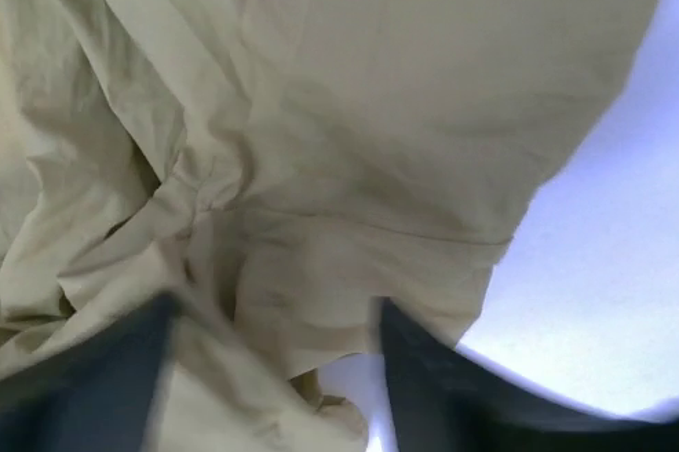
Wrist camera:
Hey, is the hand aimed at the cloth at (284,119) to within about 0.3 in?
No
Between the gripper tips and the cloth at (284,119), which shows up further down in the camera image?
The gripper tips.
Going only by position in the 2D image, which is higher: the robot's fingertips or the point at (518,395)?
The robot's fingertips.
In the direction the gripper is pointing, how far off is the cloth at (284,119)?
Approximately 5.7 cm.
